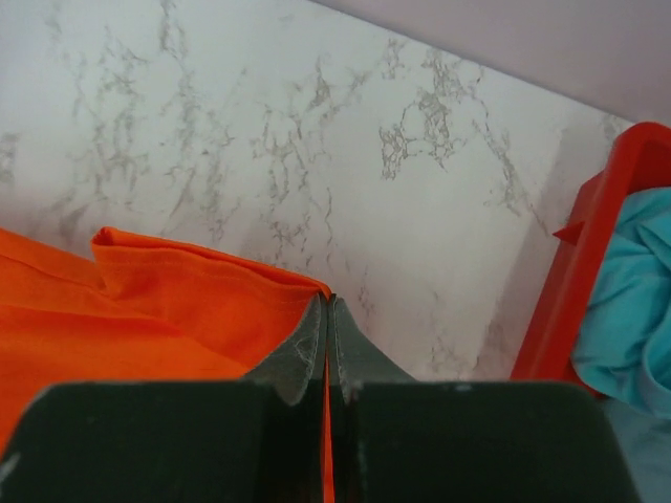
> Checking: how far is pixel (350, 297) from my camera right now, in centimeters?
32cm.
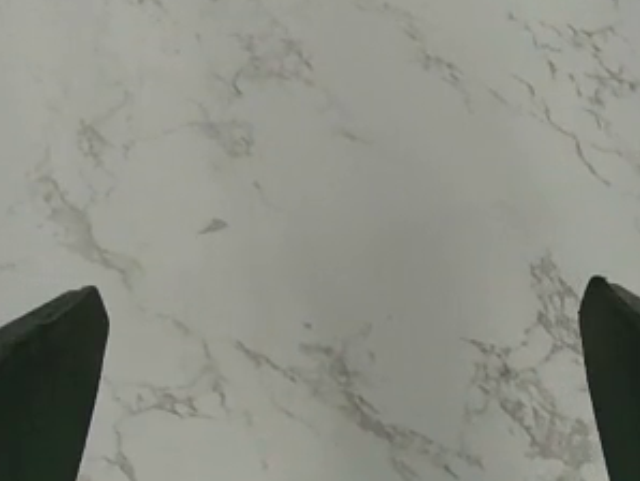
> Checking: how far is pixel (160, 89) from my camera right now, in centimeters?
40cm.
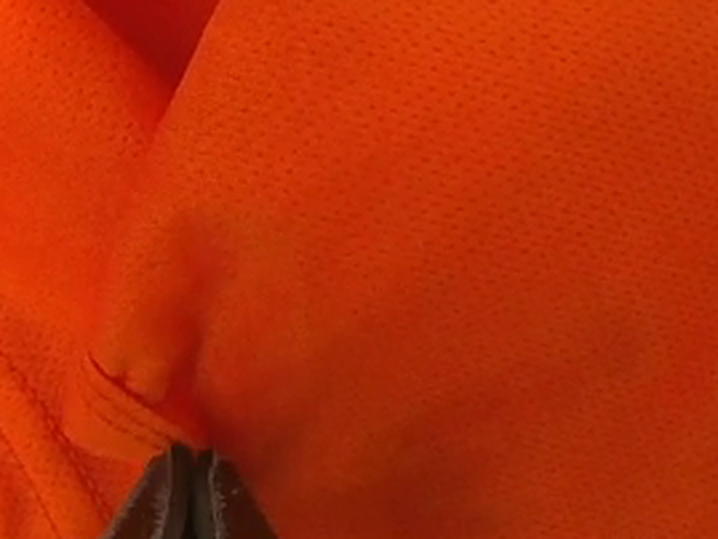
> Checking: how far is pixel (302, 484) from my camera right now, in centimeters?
15cm.
